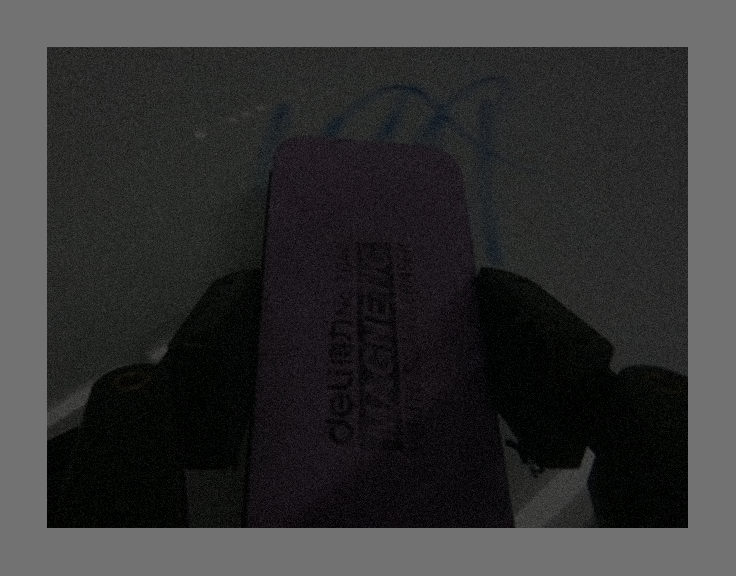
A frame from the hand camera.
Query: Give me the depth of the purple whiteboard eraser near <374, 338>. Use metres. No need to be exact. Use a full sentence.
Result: Measured from the camera, the purple whiteboard eraser near <374, 338> is 0.08 metres away.
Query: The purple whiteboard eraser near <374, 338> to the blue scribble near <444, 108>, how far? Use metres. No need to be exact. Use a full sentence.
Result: The segment joining the purple whiteboard eraser near <374, 338> and the blue scribble near <444, 108> has a length of 0.12 metres.
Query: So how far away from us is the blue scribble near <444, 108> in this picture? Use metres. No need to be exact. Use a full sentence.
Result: The range from the camera to the blue scribble near <444, 108> is 0.17 metres.
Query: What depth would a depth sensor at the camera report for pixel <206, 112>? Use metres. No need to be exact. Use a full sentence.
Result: The distance from the camera to pixel <206, 112> is 0.15 metres.
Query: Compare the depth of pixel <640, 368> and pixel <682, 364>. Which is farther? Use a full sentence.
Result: Between pixel <640, 368> and pixel <682, 364>, the more distant from the lens is pixel <682, 364>.
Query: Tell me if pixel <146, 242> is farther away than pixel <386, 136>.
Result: no
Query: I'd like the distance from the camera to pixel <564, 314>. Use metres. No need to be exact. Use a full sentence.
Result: Pixel <564, 314> lies at roughly 0.08 metres from the camera.
